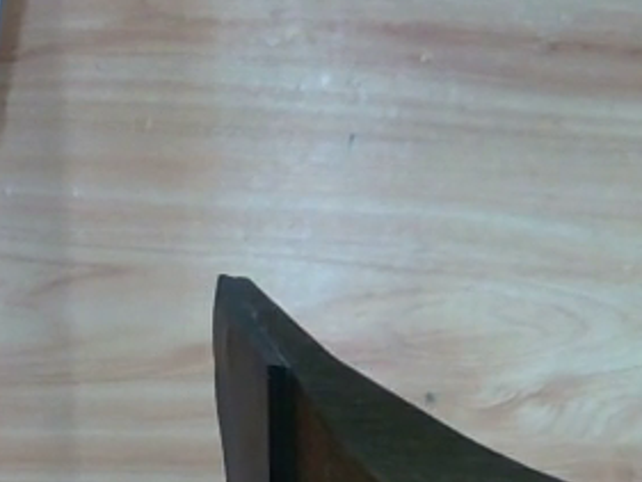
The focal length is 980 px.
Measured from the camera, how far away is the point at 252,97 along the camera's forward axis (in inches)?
10.69

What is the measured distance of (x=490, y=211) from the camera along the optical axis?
292 millimetres

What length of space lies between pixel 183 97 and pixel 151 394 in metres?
0.090

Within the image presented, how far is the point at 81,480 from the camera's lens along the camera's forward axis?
298 millimetres

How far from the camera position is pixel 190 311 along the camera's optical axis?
0.287m

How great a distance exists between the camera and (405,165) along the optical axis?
284 mm

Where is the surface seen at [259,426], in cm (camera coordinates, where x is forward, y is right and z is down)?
(10.4, -0.7, 1.9)

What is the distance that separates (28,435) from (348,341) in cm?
10.0

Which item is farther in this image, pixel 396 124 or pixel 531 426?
pixel 531 426

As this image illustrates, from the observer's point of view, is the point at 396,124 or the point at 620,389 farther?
the point at 620,389

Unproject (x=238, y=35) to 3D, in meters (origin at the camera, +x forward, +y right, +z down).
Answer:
(0.266, -0.023, -0.056)

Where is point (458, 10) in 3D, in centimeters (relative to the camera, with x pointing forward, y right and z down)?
(27.4, 3.5, -6.2)

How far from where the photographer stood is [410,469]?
0.271ft

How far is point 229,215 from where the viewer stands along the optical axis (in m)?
0.280

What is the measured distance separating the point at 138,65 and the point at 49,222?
0.171 feet

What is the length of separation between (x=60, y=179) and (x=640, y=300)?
16.9 cm

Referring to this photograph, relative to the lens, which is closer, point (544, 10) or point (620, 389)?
point (544, 10)

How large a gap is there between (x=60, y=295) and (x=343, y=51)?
0.348ft

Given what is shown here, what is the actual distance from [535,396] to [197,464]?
0.333 ft

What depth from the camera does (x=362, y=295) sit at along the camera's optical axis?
0.963 ft

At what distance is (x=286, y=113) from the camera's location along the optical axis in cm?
27.4
